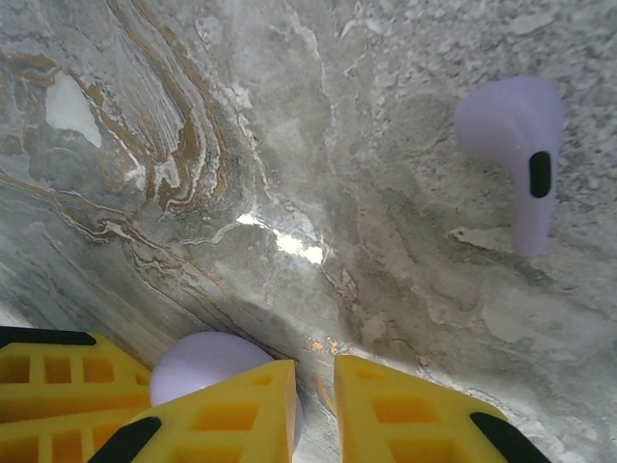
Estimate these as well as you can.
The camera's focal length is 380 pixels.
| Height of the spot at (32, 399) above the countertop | 3.6 cm |
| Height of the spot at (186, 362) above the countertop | 1.8 cm |
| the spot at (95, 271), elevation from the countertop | 0.0 cm |
